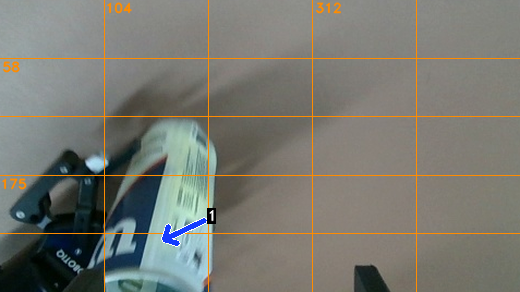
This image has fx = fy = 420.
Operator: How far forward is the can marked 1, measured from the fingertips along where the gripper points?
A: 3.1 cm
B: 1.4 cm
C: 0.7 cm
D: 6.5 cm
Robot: D
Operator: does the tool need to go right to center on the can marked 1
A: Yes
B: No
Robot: B
